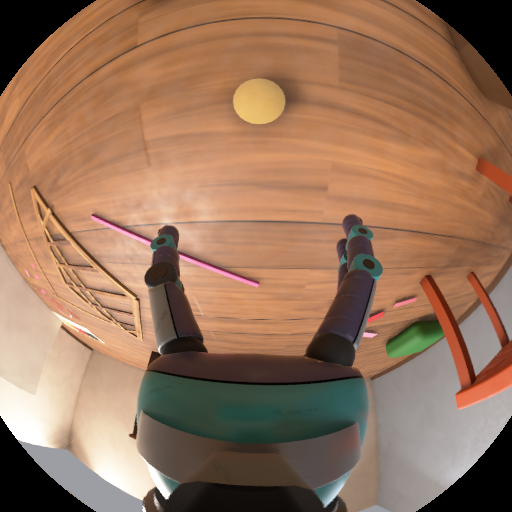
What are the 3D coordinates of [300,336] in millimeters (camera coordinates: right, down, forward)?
(191, 345, 712)

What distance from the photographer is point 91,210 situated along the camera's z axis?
33.3 centimetres

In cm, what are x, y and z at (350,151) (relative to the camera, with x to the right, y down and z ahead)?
(16.2, -18.0, 24.7)

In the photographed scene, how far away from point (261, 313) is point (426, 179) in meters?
0.61

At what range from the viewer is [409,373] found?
126.2 centimetres

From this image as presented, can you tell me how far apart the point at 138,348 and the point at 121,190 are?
55.88 inches

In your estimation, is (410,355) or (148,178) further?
(410,355)

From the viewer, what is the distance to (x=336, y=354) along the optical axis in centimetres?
4.2

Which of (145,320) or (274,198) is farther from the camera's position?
(145,320)

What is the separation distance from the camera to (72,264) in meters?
0.48

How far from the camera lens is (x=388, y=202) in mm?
301

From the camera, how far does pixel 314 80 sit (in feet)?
0.57

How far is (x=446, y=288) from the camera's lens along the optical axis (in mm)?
501

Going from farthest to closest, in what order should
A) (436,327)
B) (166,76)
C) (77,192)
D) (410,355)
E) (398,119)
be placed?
(410,355), (436,327), (77,192), (398,119), (166,76)

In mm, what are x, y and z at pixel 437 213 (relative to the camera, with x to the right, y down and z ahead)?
(469, -110, 292)

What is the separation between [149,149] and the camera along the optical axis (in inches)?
9.98

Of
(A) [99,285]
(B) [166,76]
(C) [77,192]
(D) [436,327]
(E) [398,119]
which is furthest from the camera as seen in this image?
(D) [436,327]

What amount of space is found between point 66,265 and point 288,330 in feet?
3.29

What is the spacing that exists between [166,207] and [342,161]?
0.35 m

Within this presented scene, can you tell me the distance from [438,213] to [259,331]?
731mm

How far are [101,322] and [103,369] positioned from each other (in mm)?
2568

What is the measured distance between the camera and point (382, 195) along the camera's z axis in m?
0.29

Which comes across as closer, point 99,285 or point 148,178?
point 148,178
